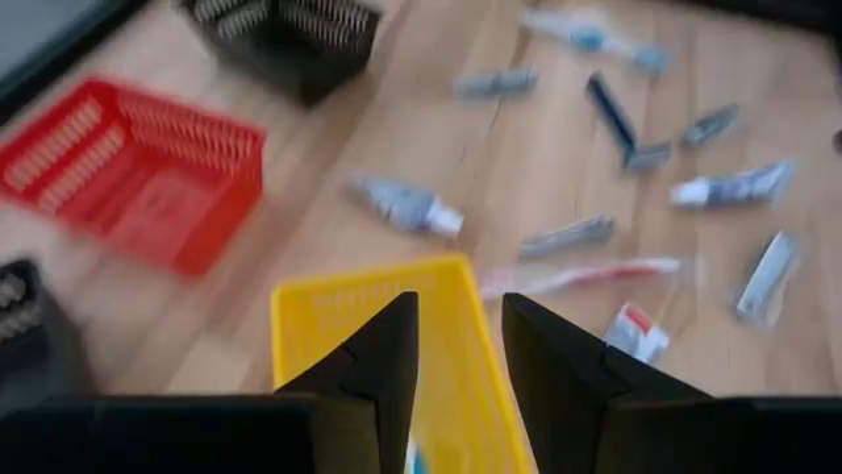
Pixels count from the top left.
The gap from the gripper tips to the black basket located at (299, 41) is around 412 mm.
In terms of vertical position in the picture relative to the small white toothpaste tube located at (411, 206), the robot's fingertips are further down.
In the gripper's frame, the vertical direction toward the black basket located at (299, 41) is up.
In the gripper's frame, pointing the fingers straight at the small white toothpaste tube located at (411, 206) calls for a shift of 21 mm left and 28 mm down.
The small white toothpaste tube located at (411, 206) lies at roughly 315 mm from the camera.
